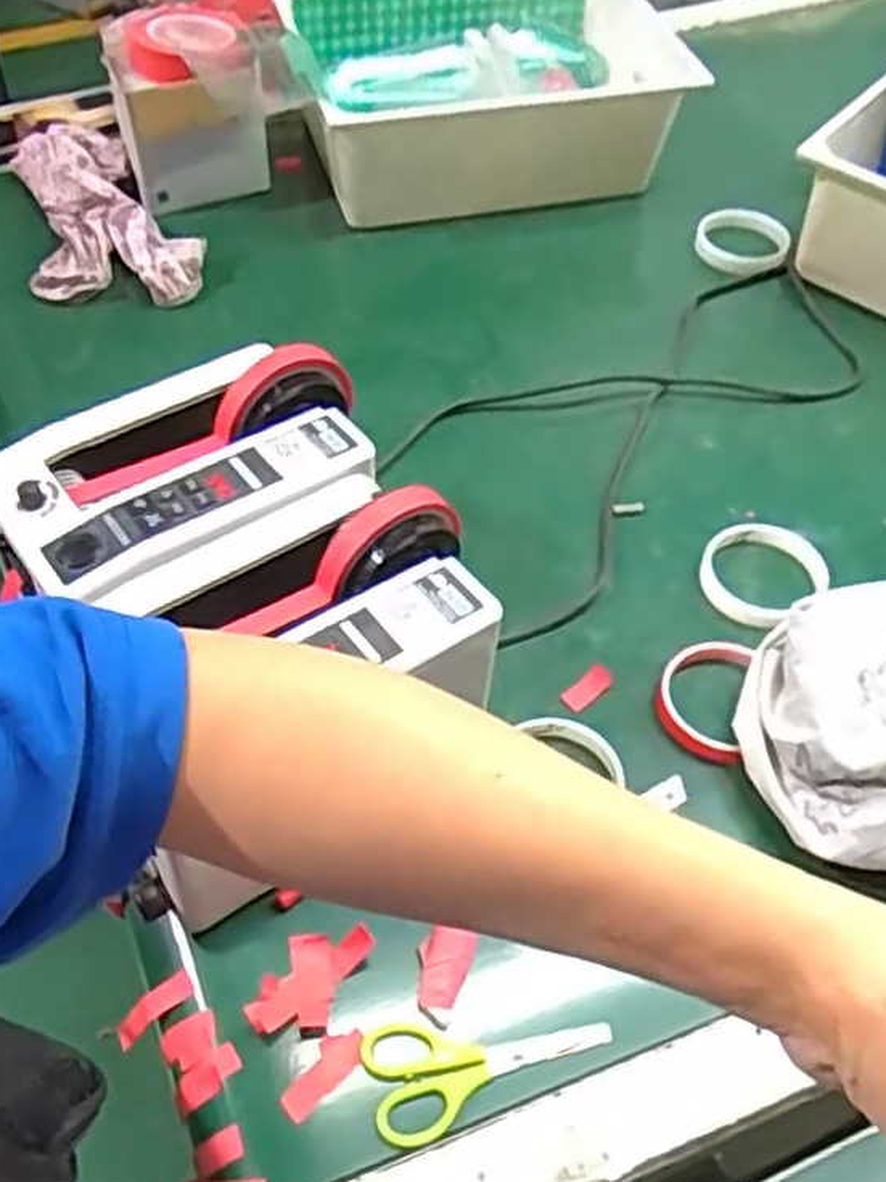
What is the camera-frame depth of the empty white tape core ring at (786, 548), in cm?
73.0
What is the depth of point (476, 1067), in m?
0.528
